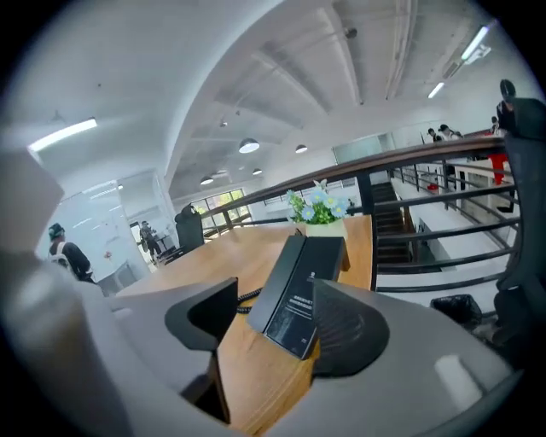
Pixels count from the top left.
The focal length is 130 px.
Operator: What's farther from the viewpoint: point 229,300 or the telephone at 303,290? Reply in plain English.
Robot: As for point 229,300 and the telephone at 303,290, the farther away is the telephone at 303,290.
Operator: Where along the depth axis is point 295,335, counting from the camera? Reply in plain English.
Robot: Point 295,335 sits 13.5 cm from the camera.
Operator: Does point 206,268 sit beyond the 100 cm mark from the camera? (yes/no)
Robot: No.
